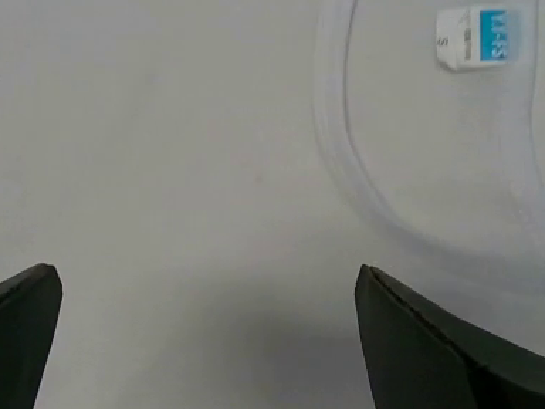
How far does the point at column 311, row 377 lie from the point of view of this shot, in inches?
9.9 in
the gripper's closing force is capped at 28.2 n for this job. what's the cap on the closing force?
the closing force is capped at 28.2 n.
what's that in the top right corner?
a small white object with a blue label
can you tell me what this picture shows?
two dark gripper fingers are over a pale surface, with a curved, whitish translucent band and a small white and blue labelled item towards the upper right.
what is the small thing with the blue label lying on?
it's lying on a plain pale surface.
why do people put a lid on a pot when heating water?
the lid keeps heat in, so the water boils sooner.
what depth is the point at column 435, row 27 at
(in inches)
9.1 in
